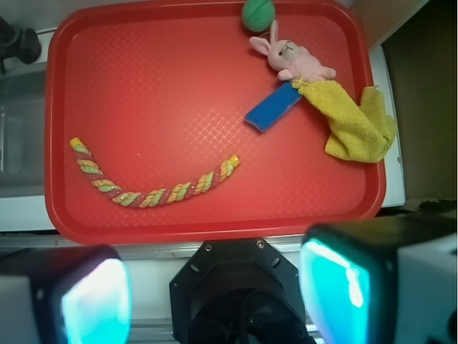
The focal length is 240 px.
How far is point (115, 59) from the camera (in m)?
0.296
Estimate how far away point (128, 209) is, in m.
0.285
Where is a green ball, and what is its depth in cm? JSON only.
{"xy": [257, 13], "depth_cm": 27.4}
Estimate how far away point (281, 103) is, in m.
0.279
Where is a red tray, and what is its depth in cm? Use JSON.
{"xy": [215, 225], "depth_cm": 28.2}
